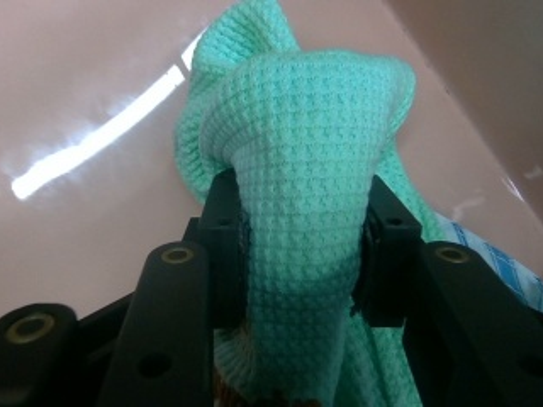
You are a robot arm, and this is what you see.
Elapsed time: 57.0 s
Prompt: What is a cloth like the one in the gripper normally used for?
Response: Wiping or drying things.

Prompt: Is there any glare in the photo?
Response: Yes, a bright streak on the shiny surface.

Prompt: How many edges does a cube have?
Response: A cube has twelve edges.

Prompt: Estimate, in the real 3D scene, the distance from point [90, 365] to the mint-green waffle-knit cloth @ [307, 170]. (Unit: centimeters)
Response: About 5.5 cm.

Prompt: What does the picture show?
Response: A black two-jawed gripper holds a bunched mint-green textured cloth above a shiny pinkish-beige surface.

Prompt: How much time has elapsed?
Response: 57.0 seconds.

